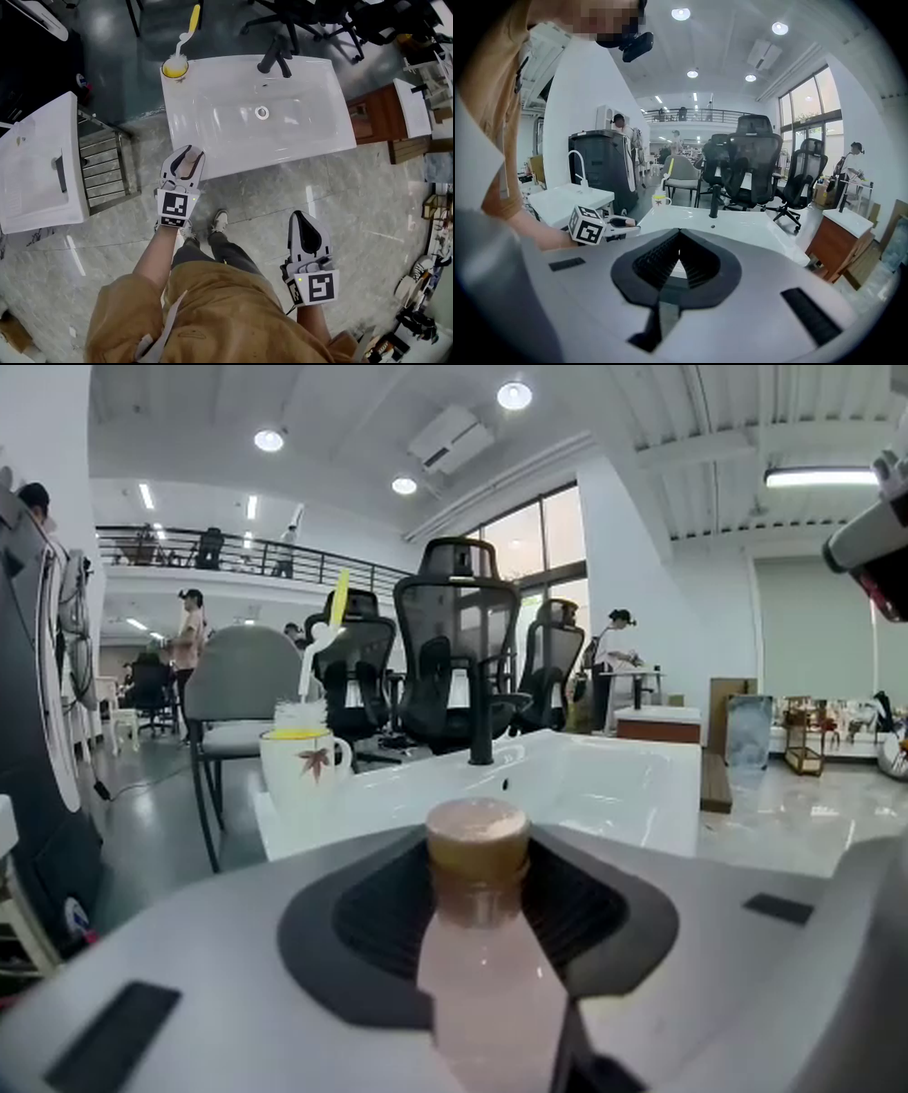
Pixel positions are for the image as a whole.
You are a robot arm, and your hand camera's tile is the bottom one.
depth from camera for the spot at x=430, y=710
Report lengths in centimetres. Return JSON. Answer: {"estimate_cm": 107.4}
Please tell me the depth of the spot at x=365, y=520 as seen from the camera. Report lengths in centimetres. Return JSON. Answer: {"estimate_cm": 474.1}
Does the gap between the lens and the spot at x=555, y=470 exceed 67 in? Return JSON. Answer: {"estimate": true}
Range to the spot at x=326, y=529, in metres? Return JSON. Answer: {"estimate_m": 4.433}
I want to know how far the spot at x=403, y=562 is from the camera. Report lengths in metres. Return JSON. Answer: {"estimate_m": 5.578}
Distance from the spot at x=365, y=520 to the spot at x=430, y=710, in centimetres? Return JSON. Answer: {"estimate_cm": 600.1}
